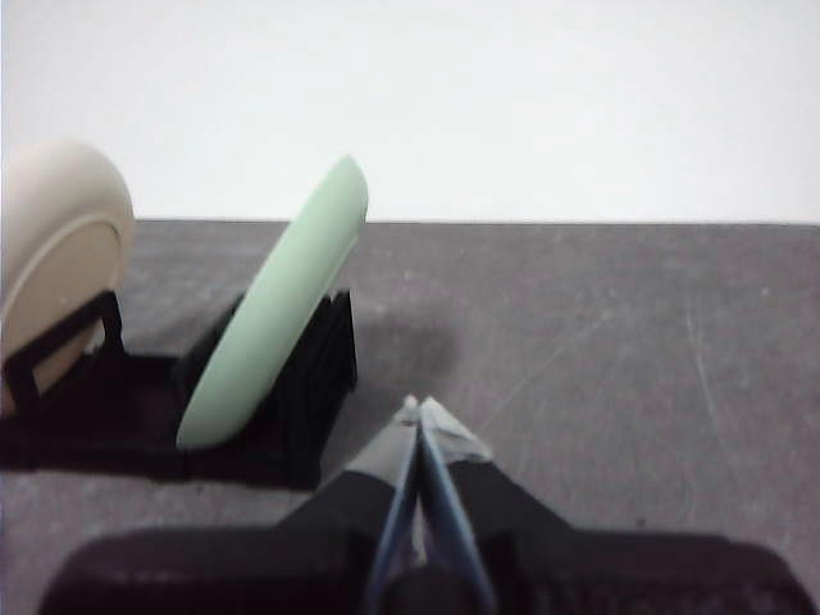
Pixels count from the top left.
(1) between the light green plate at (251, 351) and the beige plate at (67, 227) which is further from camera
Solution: The beige plate
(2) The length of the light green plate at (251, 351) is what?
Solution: 17.3 cm
